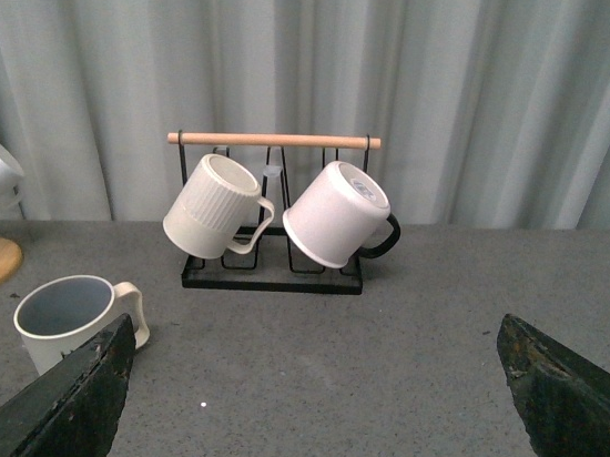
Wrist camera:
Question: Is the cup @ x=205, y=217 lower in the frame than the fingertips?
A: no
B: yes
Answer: A

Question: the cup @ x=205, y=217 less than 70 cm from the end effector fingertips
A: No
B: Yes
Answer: B

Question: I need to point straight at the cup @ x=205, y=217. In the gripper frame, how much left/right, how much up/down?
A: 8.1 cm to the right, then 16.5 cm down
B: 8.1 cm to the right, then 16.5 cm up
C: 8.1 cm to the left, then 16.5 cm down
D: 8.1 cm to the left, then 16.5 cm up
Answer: C

